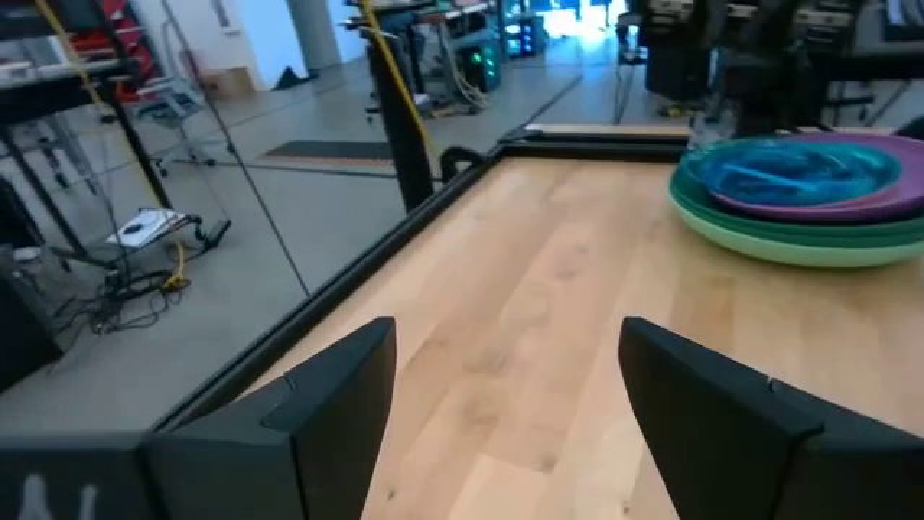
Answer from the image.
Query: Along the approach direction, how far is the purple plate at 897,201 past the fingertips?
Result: 271 millimetres
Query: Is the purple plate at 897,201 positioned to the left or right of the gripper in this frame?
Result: right
